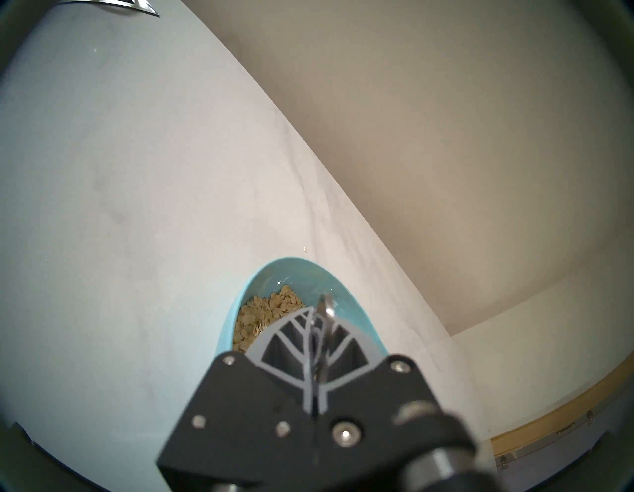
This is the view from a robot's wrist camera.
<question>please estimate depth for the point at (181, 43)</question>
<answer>38.3 centimeters</answer>
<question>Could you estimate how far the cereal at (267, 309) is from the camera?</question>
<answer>20.5 centimeters</answer>
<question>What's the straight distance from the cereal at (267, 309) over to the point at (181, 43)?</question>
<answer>52.3 centimeters</answer>
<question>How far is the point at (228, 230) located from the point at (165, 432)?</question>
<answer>17.7 centimeters</answer>
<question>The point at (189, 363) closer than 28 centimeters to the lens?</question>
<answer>yes</answer>
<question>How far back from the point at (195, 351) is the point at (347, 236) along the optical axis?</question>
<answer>40.7 centimeters</answer>
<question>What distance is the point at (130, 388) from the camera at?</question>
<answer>10.5 centimeters</answer>
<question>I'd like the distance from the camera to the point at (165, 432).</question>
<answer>10.6 centimeters</answer>
